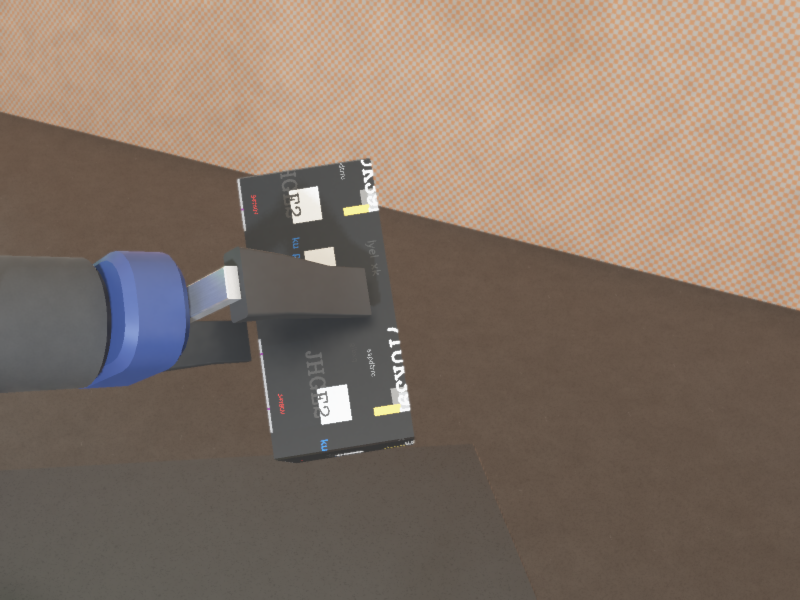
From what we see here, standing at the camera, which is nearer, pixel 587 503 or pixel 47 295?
pixel 47 295

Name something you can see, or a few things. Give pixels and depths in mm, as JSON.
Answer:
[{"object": "box", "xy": [328, 359], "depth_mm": 425}]

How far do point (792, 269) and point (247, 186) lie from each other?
8.241 feet

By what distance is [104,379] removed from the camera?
385 millimetres

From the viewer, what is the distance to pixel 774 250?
2.679m

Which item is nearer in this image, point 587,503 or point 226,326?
point 226,326

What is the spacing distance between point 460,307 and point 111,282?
2250mm

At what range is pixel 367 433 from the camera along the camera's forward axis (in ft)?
1.374

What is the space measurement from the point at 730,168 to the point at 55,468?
7.215 feet

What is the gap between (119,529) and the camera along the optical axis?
2.690 ft

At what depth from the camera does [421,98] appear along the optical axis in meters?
3.011

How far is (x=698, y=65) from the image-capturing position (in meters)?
2.590

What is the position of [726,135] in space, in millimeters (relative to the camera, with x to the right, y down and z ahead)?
(877, -442, 2624)

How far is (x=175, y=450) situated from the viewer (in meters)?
1.965

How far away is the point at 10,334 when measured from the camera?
1.130ft

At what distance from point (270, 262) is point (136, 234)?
8.692ft

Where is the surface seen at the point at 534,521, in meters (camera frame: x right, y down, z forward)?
(0.252, 0.415, 1.831)

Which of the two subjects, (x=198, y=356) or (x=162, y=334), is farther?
(x=198, y=356)
